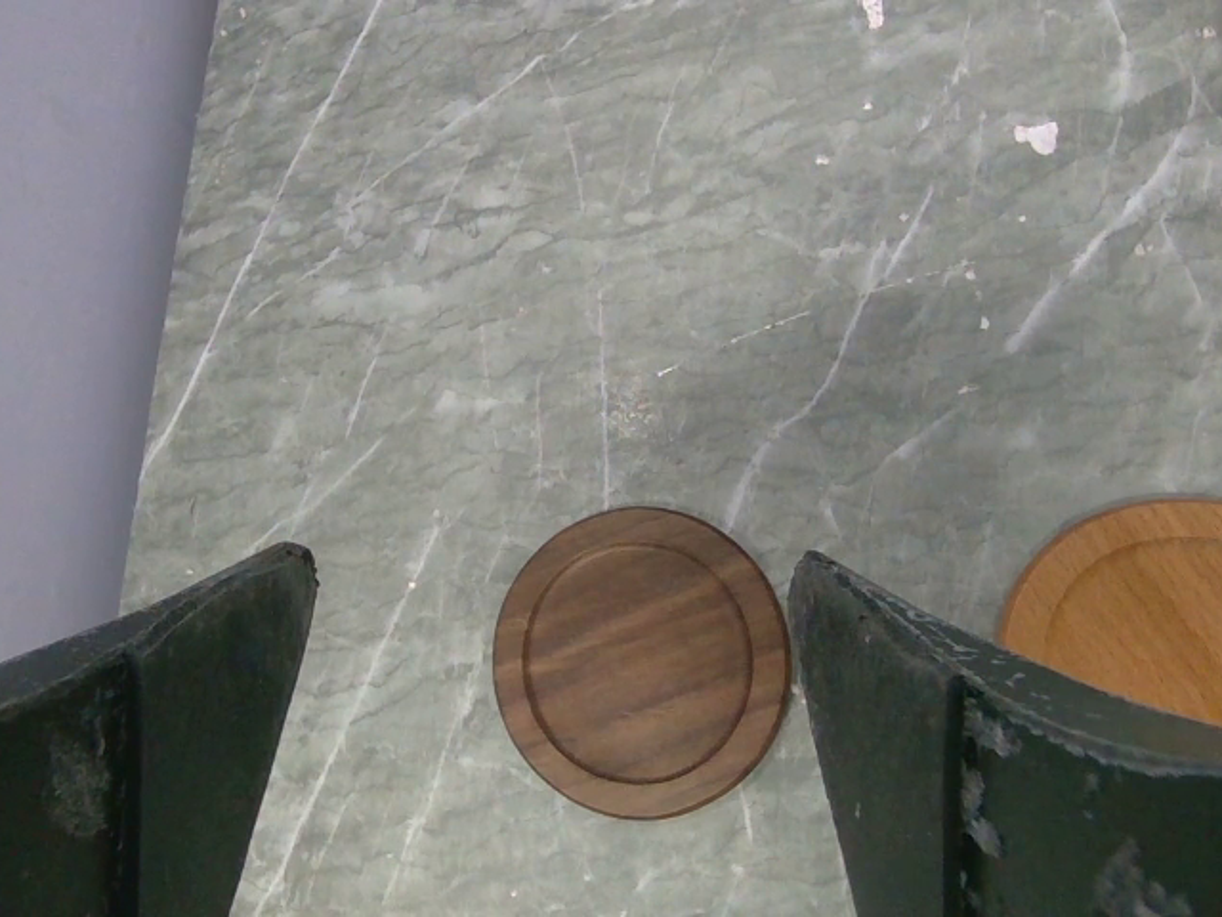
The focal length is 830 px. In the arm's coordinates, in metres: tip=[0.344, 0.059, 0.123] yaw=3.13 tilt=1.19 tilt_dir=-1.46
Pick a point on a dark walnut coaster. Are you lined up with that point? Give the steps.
Dark walnut coaster: at (642, 663)
Where the gripper would land if lowered straight down: (659, 616)
Gap right in the image ≈ -0.006 m
Gap up in the image ≈ -0.014 m
Image right, in the arm's axes = (cos(yaw), sin(yaw)) = (cos(3.13), sin(3.13)) = (-1.000, 0.012)
Image up, in the arm's axes = (-sin(yaw), cos(yaw)) = (-0.012, -1.000)
Move = gap right · image right + gap up · image up = -0.006 · (-1.000, 0.012) + (-0.014) · (-0.012, -1.000) = (0.006, 0.014) m
Goal = tip + move = (0.344, 0.059) + (0.006, 0.014) = (0.350, 0.073) m
Length of the move = √(0.006² + 0.014²) = 0.015 m
Lined up (within 0.02 m)? 0.015 < 0.02, so yes
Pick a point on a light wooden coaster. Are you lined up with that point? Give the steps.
Light wooden coaster: at (1215, 621)
Where the gripper would land if lowered straight down: (659, 616)
Gap right in the image ≈ 0.141 m
Gap up in the image ≈ -0.004 m
Image right, in the arm's axes = (cos(yaw), sin(yaw)) = (cos(3.13), sin(3.13)) = (-1.000, 0.012)
Image up, in the arm's axes = (-sin(yaw), cos(yaw)) = (-0.012, -1.000)
Move = gap right · image right + gap up · image up = 0.141 · (-1.000, 0.012) + (-0.004) · (-0.012, -1.000) = (-0.141, 0.006) m
Goal = tip + move = (0.344, 0.059) + (-0.141, 0.006) = (0.203, 0.065) m
Length of the move = √((-0.141)² + 0.006²) = 0.141 m
Lined up (within 0.02 m)? 0.141 ≥ 0.02, so no
